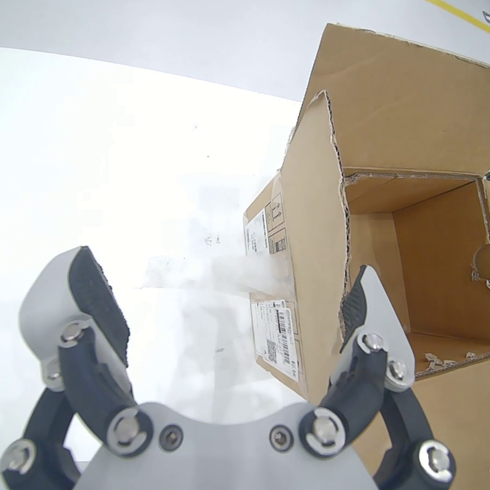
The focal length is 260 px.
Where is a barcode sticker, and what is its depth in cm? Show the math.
Position in the image: (273, 331)
Edges: (269, 301), (278, 369)
Span in the image = sqrt((278 - 269)**2 + (369 - 301)**2) = 69 px
True span ~ 7.4 cm
Distance from the camera = focal length * true span / span in the image = 260 * 7.4 / 69 = 27.9 cm
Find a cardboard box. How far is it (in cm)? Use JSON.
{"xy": [401, 130], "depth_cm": 26.1}
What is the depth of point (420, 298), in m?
0.441
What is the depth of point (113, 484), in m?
0.052
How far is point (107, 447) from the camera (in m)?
0.059
